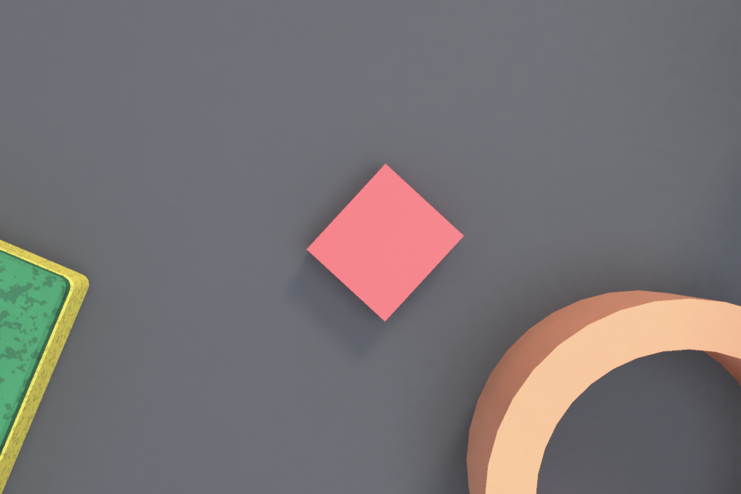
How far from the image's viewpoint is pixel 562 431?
0.986 ft

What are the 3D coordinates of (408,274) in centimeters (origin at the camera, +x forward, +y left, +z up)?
(28.5, -1.1, -0.8)

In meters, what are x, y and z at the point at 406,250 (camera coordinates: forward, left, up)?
(0.285, -0.010, -0.001)

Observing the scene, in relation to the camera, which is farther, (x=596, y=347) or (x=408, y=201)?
(x=408, y=201)

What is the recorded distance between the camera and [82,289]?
0.959 ft

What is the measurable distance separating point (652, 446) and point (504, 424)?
0.233ft

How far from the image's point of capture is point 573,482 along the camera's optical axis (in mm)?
301

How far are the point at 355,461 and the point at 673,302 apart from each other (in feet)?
0.347

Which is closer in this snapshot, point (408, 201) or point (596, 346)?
point (596, 346)

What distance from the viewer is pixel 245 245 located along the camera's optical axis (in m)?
0.301

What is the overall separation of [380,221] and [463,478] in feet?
0.267

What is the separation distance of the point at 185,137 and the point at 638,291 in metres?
0.141

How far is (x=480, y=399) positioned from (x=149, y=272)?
10.5cm

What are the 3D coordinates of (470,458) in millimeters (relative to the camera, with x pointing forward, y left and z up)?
(291, -29, -61)

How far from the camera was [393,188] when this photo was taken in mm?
285

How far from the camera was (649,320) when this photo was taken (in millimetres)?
253

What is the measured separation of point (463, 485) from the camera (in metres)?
0.301

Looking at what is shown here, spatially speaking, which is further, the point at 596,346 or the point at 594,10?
the point at 594,10

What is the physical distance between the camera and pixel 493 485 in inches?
9.94

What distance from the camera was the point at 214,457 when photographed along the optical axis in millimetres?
301

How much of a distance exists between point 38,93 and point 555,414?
0.575 ft
